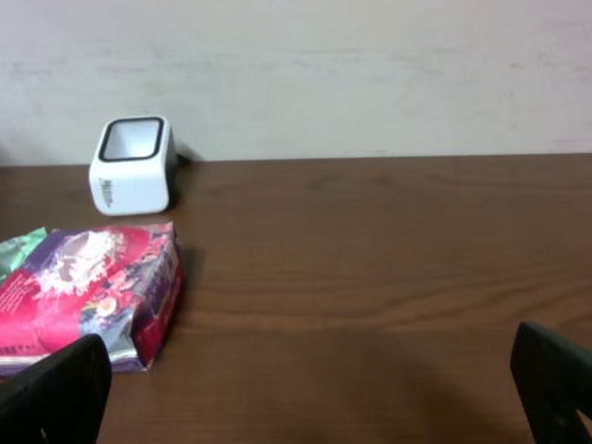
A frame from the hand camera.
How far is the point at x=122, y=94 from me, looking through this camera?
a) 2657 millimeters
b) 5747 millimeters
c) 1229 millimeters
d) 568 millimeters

d

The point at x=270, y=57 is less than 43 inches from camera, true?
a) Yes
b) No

a

